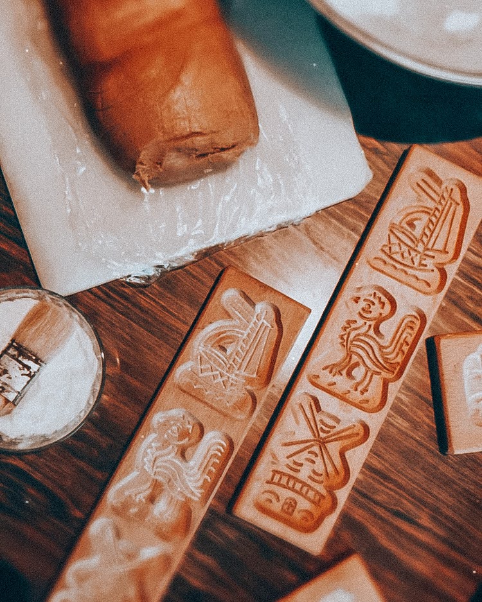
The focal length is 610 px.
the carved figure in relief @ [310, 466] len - 7.1 centimeters
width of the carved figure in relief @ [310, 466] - 4.8 centimeters
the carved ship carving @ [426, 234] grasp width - 4.2 centimeters
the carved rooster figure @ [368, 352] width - 4.2 centimeters
